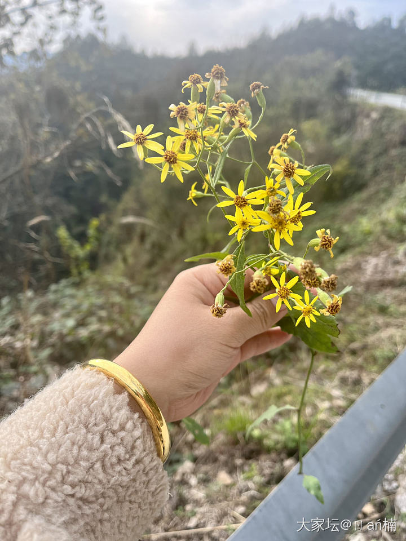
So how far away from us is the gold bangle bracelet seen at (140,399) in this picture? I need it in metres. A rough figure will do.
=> around 0.28 metres
